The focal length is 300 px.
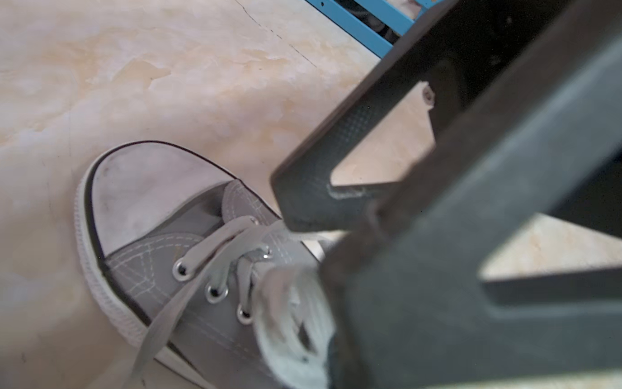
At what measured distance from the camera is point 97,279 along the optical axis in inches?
5.52

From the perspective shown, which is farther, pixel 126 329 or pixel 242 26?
pixel 242 26

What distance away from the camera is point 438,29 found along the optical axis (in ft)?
0.264

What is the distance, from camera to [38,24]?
233 millimetres

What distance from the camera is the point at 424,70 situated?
0.270 feet

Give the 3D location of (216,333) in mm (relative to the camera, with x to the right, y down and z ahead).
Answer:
(-37, 51, 128)

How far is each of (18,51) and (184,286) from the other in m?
0.217

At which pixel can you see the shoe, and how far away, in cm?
[174,267], 13.6 cm

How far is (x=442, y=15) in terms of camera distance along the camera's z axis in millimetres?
81

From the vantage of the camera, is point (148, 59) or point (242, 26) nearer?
point (148, 59)

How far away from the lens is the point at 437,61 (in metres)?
0.083

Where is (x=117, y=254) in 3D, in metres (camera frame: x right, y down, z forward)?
(-0.082, 0.023, 0.136)

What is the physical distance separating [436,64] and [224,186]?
0.122 meters

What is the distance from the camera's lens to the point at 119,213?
14.2 centimetres

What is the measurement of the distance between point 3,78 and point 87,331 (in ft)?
0.560

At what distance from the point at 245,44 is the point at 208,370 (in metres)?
0.283

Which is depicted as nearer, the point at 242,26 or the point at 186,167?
the point at 186,167

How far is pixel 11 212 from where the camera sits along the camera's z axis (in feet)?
0.535
